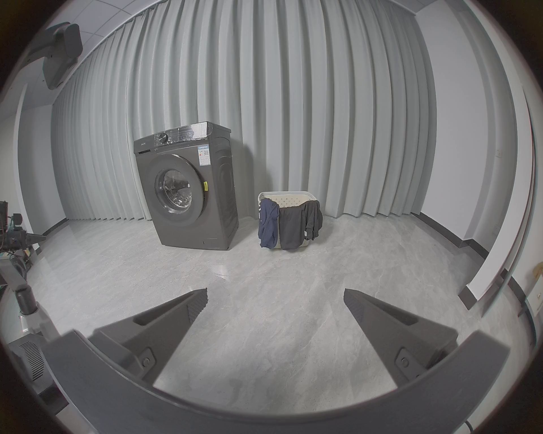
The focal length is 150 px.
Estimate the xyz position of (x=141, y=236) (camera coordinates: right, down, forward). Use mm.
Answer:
(-1320, 201, 1175)

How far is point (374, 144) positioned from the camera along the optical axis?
118.1cm

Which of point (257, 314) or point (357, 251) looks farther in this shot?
point (357, 251)

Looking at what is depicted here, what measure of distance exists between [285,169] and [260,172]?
0.761 feet

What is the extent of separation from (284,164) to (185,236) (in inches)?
39.49

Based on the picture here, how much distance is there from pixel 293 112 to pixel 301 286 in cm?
131.6

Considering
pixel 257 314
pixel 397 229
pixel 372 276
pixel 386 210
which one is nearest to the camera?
pixel 257 314

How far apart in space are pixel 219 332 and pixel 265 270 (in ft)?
1.426

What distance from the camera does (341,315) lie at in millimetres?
566

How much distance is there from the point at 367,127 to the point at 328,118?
1.267 feet

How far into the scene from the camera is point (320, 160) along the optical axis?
123.3 cm

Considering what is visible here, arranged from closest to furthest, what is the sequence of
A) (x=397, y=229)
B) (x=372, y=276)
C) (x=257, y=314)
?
(x=257, y=314)
(x=372, y=276)
(x=397, y=229)

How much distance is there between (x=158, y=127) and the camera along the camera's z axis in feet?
3.541

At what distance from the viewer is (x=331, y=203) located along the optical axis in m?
1.433

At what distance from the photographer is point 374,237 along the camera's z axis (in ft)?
3.705

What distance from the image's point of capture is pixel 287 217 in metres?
0.898

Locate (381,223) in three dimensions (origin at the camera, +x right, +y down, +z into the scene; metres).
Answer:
(1.152, 0.076, 1.337)

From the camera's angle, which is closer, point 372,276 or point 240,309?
point 240,309

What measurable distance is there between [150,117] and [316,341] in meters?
2.083

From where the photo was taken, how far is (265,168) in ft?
4.383

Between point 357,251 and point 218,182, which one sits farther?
point 357,251

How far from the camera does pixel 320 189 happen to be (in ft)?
4.400

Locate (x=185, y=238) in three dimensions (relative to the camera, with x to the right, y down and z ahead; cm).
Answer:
(-63.9, 16.2, 98.5)
